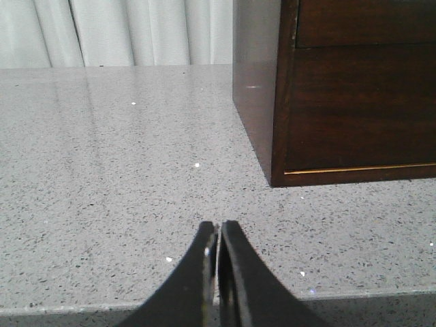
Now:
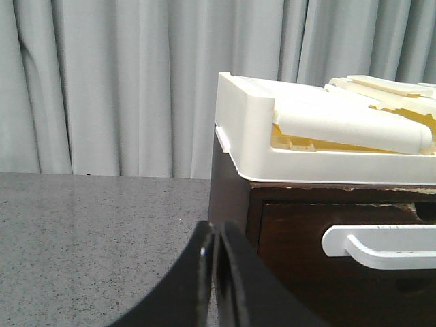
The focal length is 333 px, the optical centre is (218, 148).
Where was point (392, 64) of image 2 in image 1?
out of view
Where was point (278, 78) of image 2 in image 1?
out of view
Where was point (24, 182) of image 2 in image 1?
[34, 74]
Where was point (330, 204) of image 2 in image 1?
out of view
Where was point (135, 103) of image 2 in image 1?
out of view
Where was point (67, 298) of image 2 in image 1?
[84, 141]
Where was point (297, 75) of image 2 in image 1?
out of view
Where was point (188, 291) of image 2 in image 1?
on the gripper
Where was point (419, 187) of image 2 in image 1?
out of view
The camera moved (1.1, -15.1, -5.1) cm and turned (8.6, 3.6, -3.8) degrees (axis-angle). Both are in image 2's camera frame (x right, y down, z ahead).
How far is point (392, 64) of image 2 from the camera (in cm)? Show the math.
Match in image 1: out of view, so can't triangulate
Depth: about 77.6 cm
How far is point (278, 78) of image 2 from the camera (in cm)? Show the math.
Match in image 1: out of view, so can't triangulate
Depth: about 77.5 cm
